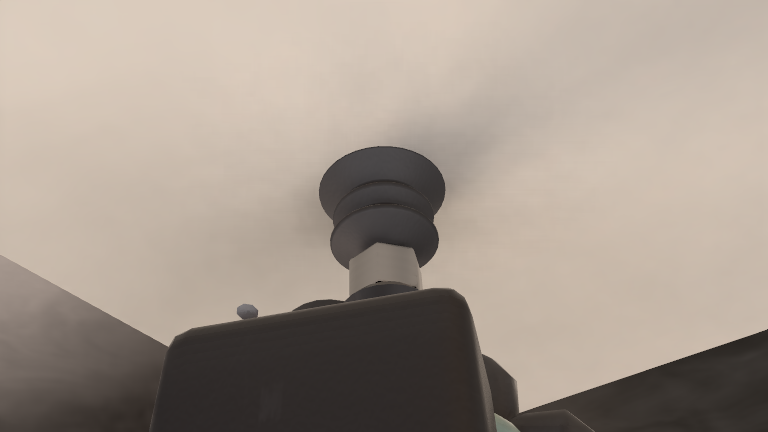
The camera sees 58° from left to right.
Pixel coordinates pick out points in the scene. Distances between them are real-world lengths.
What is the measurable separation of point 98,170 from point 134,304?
0.043 metres

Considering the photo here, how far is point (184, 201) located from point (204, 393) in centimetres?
7.7

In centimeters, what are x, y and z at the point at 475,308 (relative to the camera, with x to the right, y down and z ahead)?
(2.2, 2.2, 16.5)

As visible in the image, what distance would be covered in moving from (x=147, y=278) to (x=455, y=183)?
7.2cm

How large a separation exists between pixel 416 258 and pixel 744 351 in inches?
14.89

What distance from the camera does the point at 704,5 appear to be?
4.23 inches

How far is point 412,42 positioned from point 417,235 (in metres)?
0.034

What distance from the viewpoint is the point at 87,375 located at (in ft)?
1.368

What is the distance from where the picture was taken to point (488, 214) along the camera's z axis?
0.141 metres

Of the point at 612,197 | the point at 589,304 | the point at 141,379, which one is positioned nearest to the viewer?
the point at 612,197

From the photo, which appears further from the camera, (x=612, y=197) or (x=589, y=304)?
(x=589, y=304)

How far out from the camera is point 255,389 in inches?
2.50

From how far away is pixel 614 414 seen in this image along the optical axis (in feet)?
1.570

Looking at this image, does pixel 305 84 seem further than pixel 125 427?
No

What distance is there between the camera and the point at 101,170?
12.8 centimetres

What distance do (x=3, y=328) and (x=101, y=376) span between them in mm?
66

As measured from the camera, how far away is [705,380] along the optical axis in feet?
1.467

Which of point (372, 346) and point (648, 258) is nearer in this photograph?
point (372, 346)

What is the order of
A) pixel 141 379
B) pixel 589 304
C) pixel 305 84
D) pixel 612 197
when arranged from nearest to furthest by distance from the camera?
pixel 305 84 → pixel 612 197 → pixel 589 304 → pixel 141 379

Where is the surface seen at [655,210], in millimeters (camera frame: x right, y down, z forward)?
(56, -1, 142)

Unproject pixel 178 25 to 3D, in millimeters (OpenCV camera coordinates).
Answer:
(-32, -30, 107)

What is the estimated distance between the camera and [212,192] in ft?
0.439

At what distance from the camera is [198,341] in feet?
0.225
